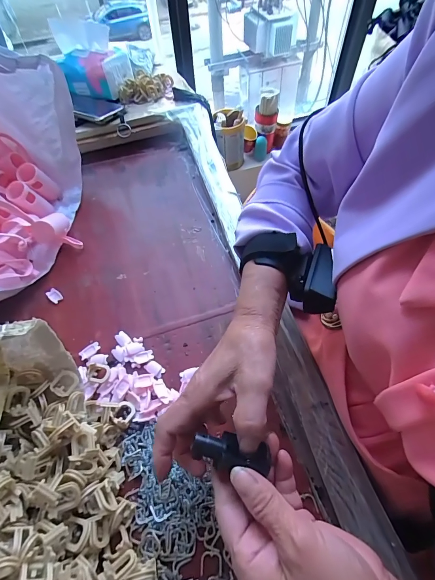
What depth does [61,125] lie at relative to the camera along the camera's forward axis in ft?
1.559

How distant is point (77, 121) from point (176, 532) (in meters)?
0.616

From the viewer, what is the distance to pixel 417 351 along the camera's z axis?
0.577 ft

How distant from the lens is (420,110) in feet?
0.569

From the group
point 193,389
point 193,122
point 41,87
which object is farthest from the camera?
point 193,122

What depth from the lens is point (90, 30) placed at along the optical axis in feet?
1.842

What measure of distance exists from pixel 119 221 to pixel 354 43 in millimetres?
1289

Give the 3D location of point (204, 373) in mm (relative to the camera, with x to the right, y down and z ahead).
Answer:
(-10, 61, 226)

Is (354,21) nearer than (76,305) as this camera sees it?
No

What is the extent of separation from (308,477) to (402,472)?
0.083 meters

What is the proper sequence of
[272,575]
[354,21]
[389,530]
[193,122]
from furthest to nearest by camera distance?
[354,21], [193,122], [389,530], [272,575]

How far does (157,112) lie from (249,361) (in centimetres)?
53.4

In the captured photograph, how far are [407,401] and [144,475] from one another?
248 mm

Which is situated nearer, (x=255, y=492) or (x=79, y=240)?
(x=255, y=492)

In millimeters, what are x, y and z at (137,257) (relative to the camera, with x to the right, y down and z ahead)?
(-118, -48, 450)

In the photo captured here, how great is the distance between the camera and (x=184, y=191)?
51.3cm

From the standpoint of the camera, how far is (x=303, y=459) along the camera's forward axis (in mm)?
306

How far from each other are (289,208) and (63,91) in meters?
0.396

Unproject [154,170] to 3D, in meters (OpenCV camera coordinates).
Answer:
(-0.114, -0.215, 0.549)

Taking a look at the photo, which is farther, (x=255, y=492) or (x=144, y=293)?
(x=144, y=293)

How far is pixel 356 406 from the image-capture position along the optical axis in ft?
0.940

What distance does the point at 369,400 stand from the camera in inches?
10.84

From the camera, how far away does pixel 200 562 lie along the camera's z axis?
26.9 cm
